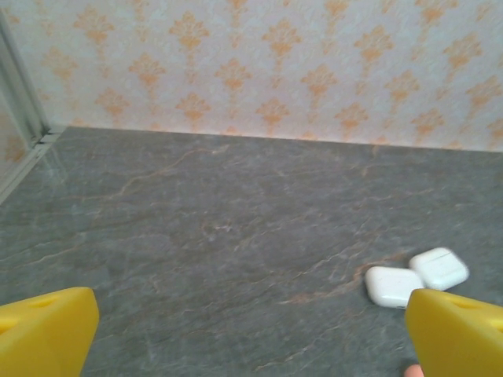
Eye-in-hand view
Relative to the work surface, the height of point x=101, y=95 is 5 cm.
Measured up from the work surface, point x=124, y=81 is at 8 cm.
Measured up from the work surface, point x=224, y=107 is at 4 cm.
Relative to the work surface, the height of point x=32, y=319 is 23 cm.
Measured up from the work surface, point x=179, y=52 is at 13 cm.
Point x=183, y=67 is 11 cm above the work surface.
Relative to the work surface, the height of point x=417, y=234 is 0 cm.
